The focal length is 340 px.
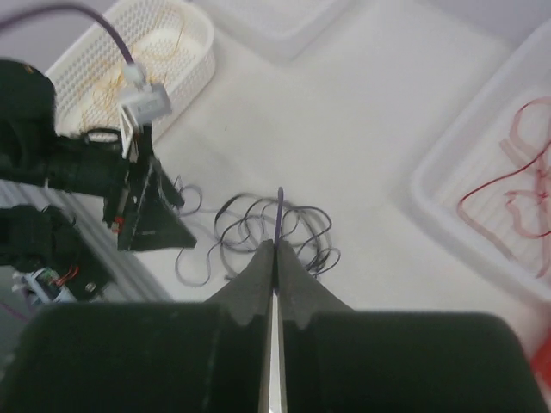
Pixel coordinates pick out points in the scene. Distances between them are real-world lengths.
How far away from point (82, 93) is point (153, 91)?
0.463m

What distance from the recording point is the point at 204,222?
56.7 centimetres

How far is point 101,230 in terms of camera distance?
595mm

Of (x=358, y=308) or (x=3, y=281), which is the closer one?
(x=358, y=308)

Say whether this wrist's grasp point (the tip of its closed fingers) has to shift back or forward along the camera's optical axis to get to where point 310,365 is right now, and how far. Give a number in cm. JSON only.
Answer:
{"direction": "back", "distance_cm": 11.3}

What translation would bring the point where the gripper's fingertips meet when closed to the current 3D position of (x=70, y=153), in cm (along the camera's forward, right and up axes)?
(16.7, -19.5, 7.2)

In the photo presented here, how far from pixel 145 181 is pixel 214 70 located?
38.5cm

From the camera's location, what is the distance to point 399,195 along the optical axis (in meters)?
0.529

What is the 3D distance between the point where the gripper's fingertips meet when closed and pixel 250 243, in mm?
398

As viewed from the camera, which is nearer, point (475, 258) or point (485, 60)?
point (475, 258)

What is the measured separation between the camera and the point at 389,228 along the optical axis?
51.7cm

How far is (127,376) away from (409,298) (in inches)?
20.10

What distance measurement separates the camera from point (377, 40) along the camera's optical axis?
618 mm

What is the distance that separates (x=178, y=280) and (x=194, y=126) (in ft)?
0.921

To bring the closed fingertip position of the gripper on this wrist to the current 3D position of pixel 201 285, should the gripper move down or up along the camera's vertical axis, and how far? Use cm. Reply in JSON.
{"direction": "down", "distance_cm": 10.1}

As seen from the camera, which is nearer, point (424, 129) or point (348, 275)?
point (348, 275)

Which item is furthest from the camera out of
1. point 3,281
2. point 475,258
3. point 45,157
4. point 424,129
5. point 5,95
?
point 3,281

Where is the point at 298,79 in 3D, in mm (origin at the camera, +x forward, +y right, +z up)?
(621, 40, 244)

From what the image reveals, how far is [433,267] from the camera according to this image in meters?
0.491

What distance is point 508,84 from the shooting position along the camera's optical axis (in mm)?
483

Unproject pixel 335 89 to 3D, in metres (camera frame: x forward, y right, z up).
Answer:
(0.602, 0.106, 0.219)

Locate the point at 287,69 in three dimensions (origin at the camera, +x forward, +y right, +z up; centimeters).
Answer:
(63.1, 2.2, 26.7)

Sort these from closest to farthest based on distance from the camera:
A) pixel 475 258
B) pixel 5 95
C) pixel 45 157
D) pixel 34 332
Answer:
pixel 34 332, pixel 5 95, pixel 45 157, pixel 475 258

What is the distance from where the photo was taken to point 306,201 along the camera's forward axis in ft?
1.805

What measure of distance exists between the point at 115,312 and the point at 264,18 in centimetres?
75.3

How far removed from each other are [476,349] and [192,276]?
1.785 ft

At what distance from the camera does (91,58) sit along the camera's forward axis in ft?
2.124
